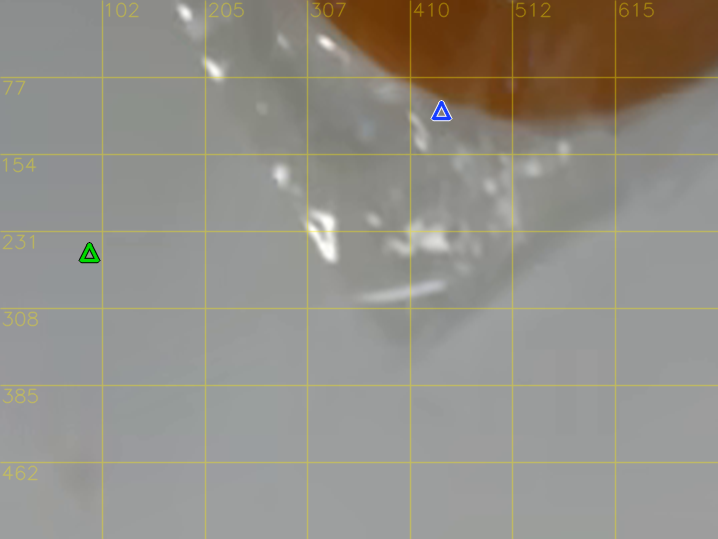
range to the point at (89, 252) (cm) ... 20.4
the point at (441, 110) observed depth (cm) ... 20.7
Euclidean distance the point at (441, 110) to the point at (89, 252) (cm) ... 4.8
